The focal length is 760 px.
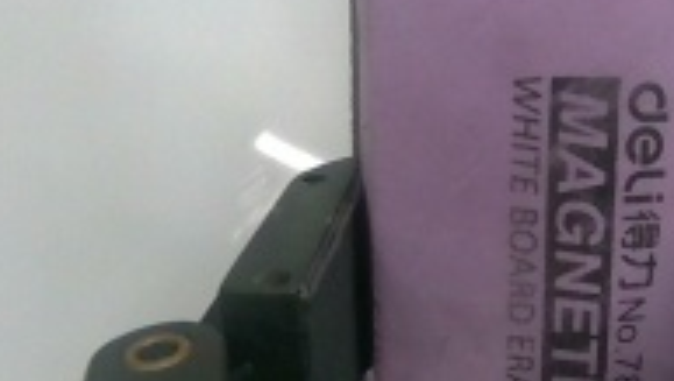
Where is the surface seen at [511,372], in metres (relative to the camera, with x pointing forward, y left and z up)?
(0.088, -0.021, -0.021)

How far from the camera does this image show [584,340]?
8.6cm

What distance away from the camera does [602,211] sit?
0.274 feet

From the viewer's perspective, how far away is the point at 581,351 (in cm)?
8.7

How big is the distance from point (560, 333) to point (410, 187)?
0.025m

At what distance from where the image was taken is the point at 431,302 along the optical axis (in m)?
0.087

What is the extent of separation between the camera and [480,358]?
0.088m

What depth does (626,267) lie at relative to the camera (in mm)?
85

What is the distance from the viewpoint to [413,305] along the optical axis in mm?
88

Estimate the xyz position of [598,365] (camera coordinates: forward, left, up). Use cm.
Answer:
(8.7, -3.1, -2.1)

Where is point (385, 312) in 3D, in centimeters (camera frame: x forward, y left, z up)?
(8.9, -0.6, -1.4)

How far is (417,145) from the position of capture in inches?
3.30

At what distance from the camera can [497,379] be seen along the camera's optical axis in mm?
88
